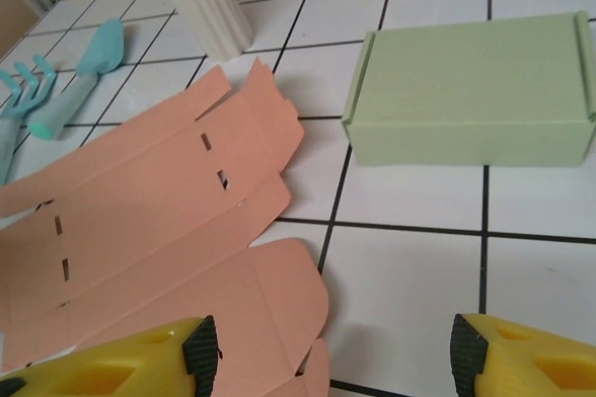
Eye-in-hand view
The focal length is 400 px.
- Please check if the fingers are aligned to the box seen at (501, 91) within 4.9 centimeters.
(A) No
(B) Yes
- (A)
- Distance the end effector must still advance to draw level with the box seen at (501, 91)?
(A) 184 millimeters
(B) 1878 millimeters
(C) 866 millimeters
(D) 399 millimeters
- (A)
